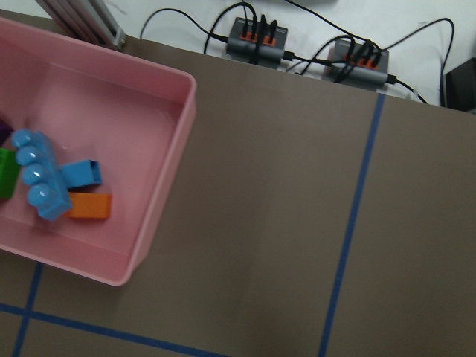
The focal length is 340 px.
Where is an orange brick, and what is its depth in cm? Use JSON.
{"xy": [88, 204], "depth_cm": 43.6}
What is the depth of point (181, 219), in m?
0.466
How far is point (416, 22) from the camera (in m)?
0.603
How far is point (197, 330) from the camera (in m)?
0.454
